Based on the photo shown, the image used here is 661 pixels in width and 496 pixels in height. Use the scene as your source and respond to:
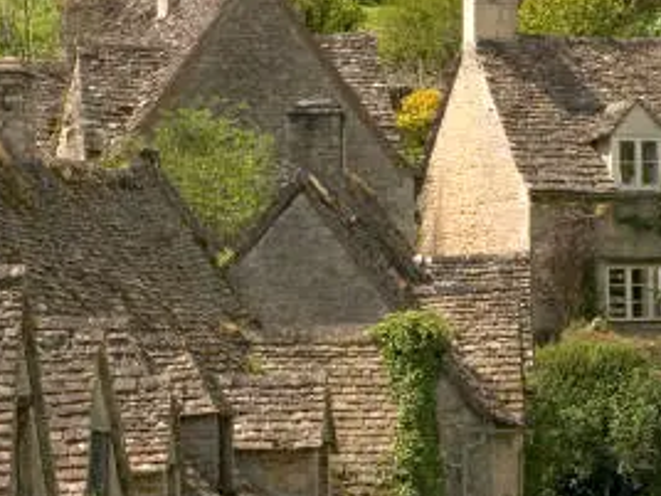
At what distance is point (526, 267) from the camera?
70.1 metres

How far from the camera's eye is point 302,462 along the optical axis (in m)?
55.2

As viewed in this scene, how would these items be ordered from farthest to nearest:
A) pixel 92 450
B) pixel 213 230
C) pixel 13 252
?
pixel 213 230 > pixel 13 252 > pixel 92 450

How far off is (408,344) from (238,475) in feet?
15.5

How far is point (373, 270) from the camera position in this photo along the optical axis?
63030 millimetres

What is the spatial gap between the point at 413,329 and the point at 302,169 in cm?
837

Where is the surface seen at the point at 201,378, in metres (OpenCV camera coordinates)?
(-1.58, 1.59, 53.99)

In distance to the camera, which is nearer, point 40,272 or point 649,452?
point 40,272

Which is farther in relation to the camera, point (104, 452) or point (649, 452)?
point (649, 452)

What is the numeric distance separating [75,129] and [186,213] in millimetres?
16704

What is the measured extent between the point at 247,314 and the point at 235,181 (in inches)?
556

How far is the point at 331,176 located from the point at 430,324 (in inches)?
357

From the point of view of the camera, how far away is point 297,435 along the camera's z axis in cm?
5489

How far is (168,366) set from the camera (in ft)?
178

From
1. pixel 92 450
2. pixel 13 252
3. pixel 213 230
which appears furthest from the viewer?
pixel 213 230

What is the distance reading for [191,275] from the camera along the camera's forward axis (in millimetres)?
60693

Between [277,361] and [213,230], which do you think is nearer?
[277,361]

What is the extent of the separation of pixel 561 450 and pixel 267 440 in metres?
19.2

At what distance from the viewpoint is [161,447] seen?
4945 cm

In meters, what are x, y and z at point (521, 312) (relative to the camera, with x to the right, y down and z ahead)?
(2.89, 0.97, 66.92)

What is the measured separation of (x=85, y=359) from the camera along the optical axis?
152 feet

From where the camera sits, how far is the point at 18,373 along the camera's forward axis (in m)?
41.9

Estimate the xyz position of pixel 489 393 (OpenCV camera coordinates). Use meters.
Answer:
(2.28, 2.08, 63.38)
